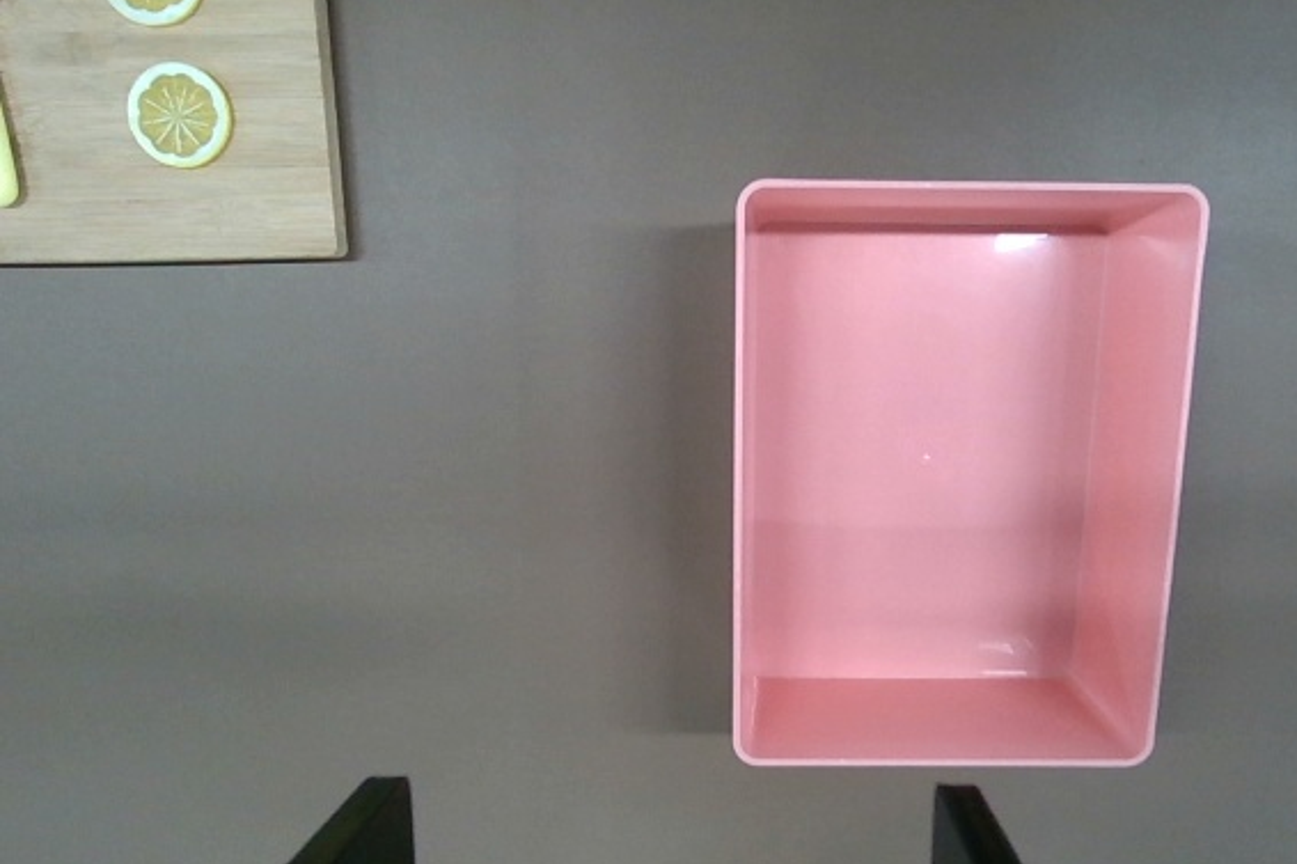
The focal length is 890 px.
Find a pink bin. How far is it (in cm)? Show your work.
Position in the image: (965, 354)
Endpoints: (735, 472), (1177, 477)
Size in the image = √((1177 − 735)² + (477 − 472)²) = 442 px
Actual size ≈ 25.7 cm
Depth = focal length × actual size ÷ size in the image = 890 × 25.7 ÷ 442 = 51.7 cm
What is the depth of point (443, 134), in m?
0.533
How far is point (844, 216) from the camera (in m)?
0.520
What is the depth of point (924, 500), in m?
0.577
